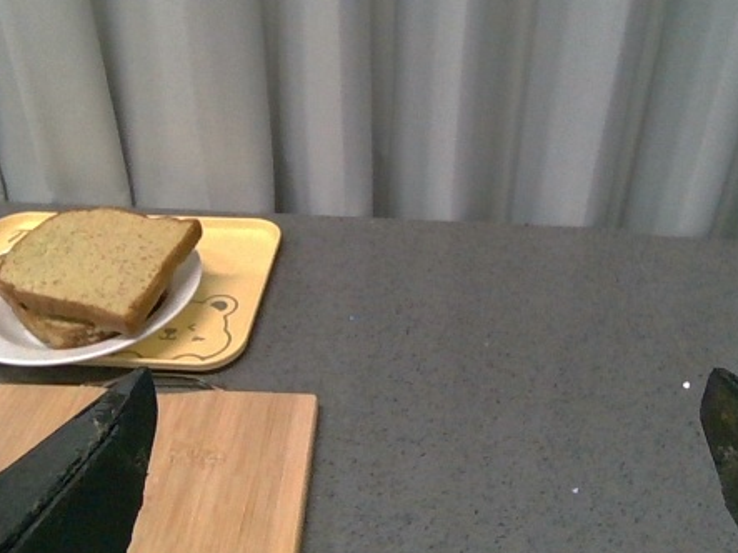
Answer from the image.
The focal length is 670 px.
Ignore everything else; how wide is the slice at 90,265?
Around 13.5 cm.
